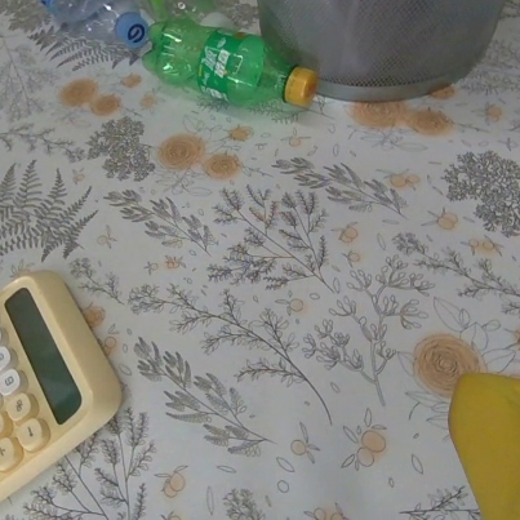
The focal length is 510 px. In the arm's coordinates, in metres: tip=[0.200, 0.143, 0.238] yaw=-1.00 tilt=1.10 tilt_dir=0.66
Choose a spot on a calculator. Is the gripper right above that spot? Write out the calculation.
Calculator: at (23, 370)
Where the gripper would land: below the picture
Error right in the picture ~ -0.151 m
Error up in the picture ~ 0.089 m
Picture right, in the arm's axes = (cos(yaw), sin(yaw)) = (cos(-1.00), sin(-1.00)) = (0.540, -0.841)
Picture up, in the arm's axes = (-sin(yaw), cos(yaw)) = (0.841, 0.540)
Move = error right * picture right + error up * picture up = -0.151 * (0.540, -0.841) + 0.089 * (0.841, 0.540) = (-0.007, 0.175) m
New position = tip + move = (0.200, 0.143) + (-0.007, 0.175) = (0.193, 0.318) m
Distance to move = sqrt((-0.007)**2 + 0.175**2) = 0.175 m
Lined up (within 0.02 m)? 0.175 >= 0.02, so no
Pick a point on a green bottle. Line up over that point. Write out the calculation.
Green bottle: at (226, 65)
Where the gripper would land: below the picture
Error right in the picture ~ 0.000 m
Error up in the picture ~ 0.321 m
Picture right, in the arm's axes = (cos(yaw), sin(yaw)) = (cos(-1.00), sin(-1.00)) = (0.540, -0.841)
Picture up, in the arm's axes = (-sin(yaw), cos(yaw)) = (0.841, 0.540)
Move = error right * picture right + error up * picture up = 0.000 * (0.540, -0.841) + 0.321 * (0.841, 0.540) = (0.270, 0.173) m
New position = tip + move = (0.200, 0.143) + (0.270, 0.173) = (0.470, 0.316) m
Distance to move = sqrt(0.270**2 + 0.173**2) = 0.321 m
Lined up to begin with (within 0.02 m)? 0.321 >= 0.02, so no
